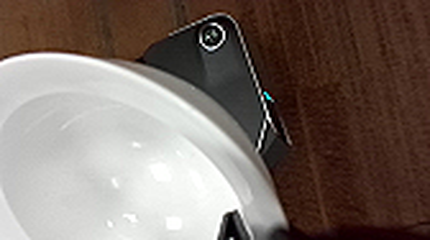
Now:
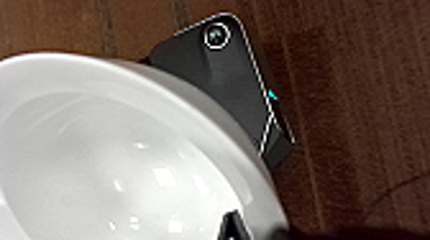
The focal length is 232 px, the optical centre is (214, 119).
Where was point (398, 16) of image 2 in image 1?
[417, 78]
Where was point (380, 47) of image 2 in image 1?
[398, 108]
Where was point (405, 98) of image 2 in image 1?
[425, 161]
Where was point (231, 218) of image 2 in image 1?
on the gripper
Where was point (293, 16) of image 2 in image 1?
[308, 71]
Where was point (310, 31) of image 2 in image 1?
[326, 88]
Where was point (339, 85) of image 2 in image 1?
[356, 144]
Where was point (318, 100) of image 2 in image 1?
[334, 159]
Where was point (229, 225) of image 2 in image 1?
on the gripper
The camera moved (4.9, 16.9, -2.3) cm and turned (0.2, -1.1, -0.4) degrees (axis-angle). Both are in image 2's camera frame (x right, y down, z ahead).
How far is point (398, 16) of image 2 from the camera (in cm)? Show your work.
In image 1: (417, 78)
Lens distortion: small
Corrected for the turn = (417, 78) rotated by (-0.2, 1.1, 0.4) degrees = (425, 80)
Parallax in y = 80 - 16 = 64 px
Pixels from centre = 80 - 119 = -39 px
Depth = (focal length × move down - pixels from centre × move ahead) / parallax = (232 × 16.9 - (-39) × (-2.3)) / 64 = (3920.8 - 89.7) / 64 = 3831.1 / 64 = 59.9 cm
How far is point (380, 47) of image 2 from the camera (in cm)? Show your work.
In image 1: (398, 108)
Lens distortion: small
Corrected for the turn = (398, 108) rotated by (-0.2, 1.1, 0.4) degrees = (405, 110)
Parallax in y = 110 - 47 = 63 px
Pixels from centre = 110 - 119 = -9 px
Depth = (focal length × move down - pixels from centre × move ahead) / parallax = (232 × 16.9 - (-9) × (-2.3)) / 63 = (3920.8 - 20.7) / 63 = 3900.1 / 63 = 61.9 cm
